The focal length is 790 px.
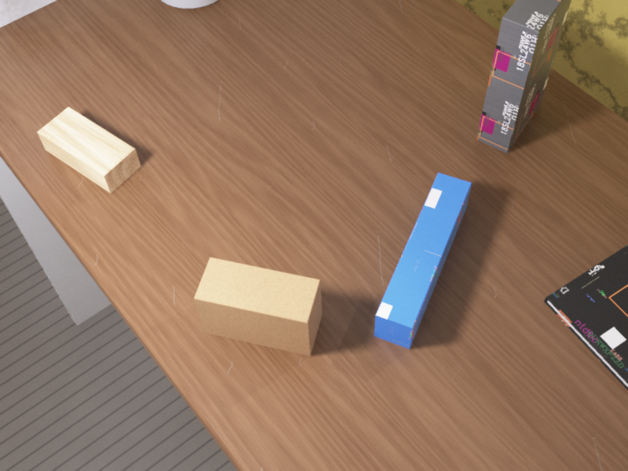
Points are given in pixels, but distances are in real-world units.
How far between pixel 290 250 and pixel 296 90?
236 millimetres

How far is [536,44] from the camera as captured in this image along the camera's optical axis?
77.9cm

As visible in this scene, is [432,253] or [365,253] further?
[365,253]

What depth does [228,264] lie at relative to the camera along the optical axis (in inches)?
29.72

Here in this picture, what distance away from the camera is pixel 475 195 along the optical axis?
34.62 inches

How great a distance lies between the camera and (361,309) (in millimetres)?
803

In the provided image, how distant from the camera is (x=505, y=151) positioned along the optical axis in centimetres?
91.1

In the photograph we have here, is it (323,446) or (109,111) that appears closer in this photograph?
(323,446)

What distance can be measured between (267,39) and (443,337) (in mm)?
473

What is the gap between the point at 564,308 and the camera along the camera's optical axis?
786mm

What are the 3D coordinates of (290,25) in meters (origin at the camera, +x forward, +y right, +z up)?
(1.046, -0.032, 0.277)

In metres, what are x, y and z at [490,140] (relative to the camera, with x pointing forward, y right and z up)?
(0.911, 0.203, 0.110)

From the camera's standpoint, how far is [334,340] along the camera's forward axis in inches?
30.87

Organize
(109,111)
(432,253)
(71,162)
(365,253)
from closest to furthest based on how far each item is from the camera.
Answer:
(432,253), (365,253), (71,162), (109,111)

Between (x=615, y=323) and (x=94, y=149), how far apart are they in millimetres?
582

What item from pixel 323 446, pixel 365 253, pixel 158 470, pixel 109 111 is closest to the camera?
pixel 323 446

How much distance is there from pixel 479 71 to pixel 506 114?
0.461 ft

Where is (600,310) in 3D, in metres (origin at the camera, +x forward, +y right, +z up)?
(0.784, 0.284, -0.074)

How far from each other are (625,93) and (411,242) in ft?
2.185

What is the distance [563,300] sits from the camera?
0.791m

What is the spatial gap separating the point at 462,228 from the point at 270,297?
0.244m

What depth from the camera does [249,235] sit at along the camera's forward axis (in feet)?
2.814

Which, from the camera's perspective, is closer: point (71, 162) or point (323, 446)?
point (323, 446)
